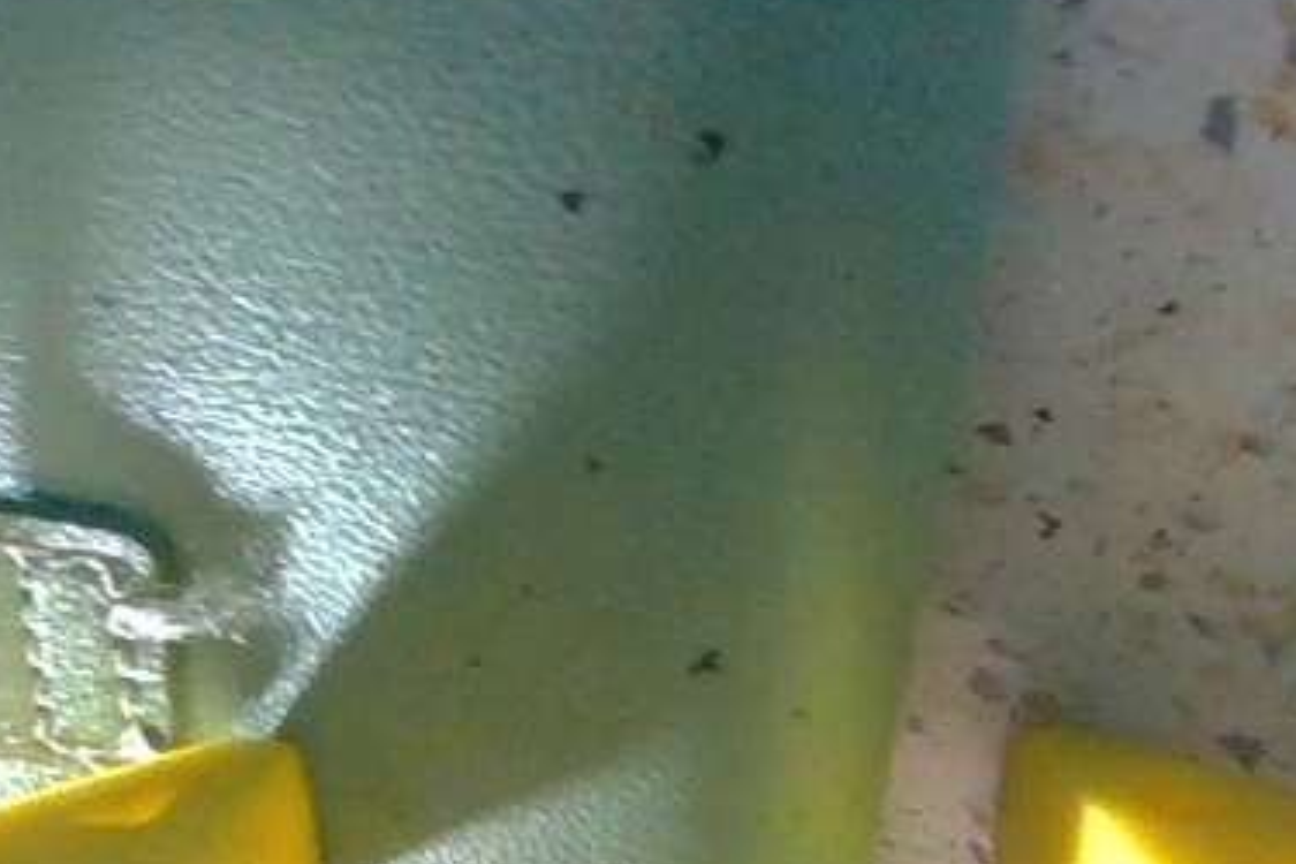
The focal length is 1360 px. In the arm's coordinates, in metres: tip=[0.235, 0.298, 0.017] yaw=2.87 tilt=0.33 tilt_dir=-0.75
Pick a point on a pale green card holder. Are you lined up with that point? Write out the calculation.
Pale green card holder: at (385, 295)
Going straight down, the gripper lands at: (643, 796)
Error right in the image ~ -0.011 m
Error up in the image ~ 0.039 m
Image right, in the arm's axes = (cos(yaw), sin(yaw)) = (cos(2.87), sin(2.87)) = (-0.963, 0.268)
Image up, in the arm's axes = (-sin(yaw), cos(yaw)) = (-0.268, -0.963)
Move = error right * image right + error up * image up = -0.011 * (-0.963, 0.268) + 0.039 * (-0.268, -0.963) = (0.000, -0.041) m
Target = tip + move = (0.235, 0.298) + (0.000, -0.041) = (0.235, 0.257) m
Distance to move = sqrt(0.000**2 + (-0.041)**2) = 0.041 m
Lined up (within 0.02 m)? 0.041 >= 0.02, so no
